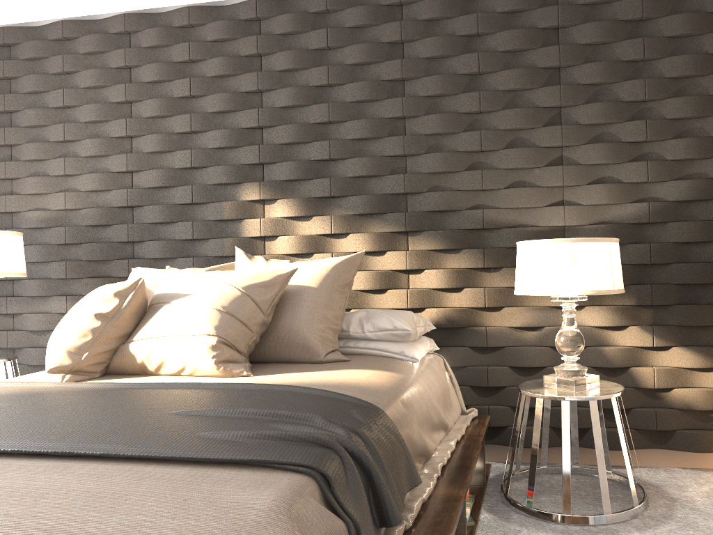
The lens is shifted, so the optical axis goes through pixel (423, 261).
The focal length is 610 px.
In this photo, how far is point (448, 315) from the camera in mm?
3110

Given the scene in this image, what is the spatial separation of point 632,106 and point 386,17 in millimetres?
1345

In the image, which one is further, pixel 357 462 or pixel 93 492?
pixel 357 462

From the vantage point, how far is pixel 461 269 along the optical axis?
123 inches

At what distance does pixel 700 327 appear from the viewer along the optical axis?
2.93m

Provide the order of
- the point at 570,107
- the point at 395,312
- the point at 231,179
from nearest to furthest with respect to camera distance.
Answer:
the point at 395,312
the point at 570,107
the point at 231,179

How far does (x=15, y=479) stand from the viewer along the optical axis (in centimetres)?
125

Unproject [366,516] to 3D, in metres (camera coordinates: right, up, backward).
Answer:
(-0.13, -0.56, -1.34)

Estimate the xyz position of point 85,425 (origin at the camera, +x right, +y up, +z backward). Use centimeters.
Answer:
(-82, -40, -149)

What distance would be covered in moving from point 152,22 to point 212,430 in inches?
113

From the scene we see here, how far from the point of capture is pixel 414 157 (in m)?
3.20

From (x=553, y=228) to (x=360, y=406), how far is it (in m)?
1.63

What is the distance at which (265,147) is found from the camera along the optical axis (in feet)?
10.9

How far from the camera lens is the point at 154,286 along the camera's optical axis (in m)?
2.73

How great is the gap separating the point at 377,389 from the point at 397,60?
183 cm

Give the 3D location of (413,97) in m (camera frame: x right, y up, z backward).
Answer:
(-0.05, 0.85, -3.17)

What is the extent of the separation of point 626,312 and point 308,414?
190cm

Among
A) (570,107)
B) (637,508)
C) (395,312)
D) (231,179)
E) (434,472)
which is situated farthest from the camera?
(231,179)

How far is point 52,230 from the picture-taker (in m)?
3.56

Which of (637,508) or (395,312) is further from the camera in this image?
(395,312)

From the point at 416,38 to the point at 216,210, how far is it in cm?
142

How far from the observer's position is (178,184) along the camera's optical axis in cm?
342

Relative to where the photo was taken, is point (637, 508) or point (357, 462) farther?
point (637, 508)
